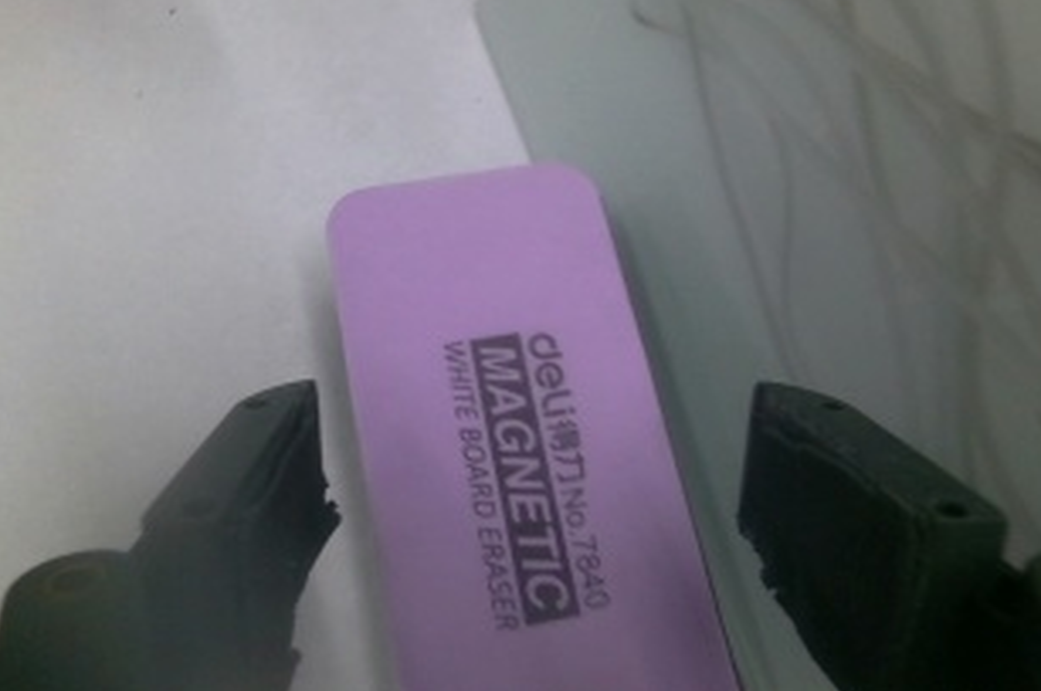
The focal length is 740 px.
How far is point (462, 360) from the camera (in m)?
0.122
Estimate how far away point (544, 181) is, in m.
0.134
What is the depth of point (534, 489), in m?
0.115
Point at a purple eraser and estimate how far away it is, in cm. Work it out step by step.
Position in the image: (561, 648)
Edges: (374, 518), (676, 472)
Size in the image = √((676 - 374)² + (518 - 472)²) = 305 px
Actual size ≈ 4.8 cm
Depth = focal length · actual size / size in the image = 740 · 4.8 / 305 = 11.6 cm
